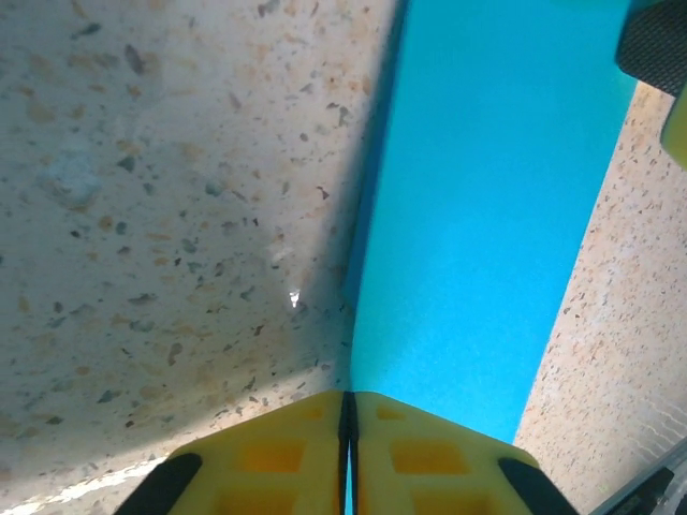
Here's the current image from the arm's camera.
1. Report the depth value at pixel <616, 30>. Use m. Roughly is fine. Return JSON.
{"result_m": 0.11}
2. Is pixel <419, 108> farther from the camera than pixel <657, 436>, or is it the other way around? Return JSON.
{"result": "pixel <657, 436>"}
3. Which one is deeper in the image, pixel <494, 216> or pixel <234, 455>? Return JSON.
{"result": "pixel <494, 216>"}
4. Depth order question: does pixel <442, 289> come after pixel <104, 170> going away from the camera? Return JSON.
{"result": true}
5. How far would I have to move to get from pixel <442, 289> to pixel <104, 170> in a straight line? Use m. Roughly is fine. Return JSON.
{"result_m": 0.08}
